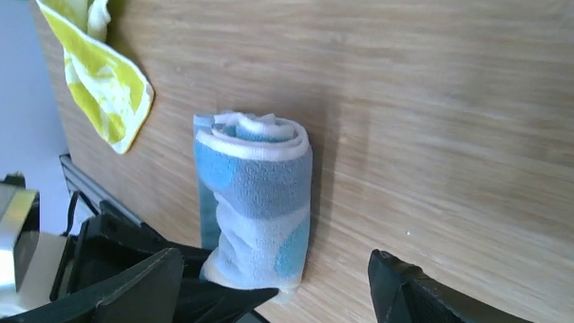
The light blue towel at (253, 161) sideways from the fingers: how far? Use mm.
left: 11

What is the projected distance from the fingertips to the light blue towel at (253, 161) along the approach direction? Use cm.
5.6

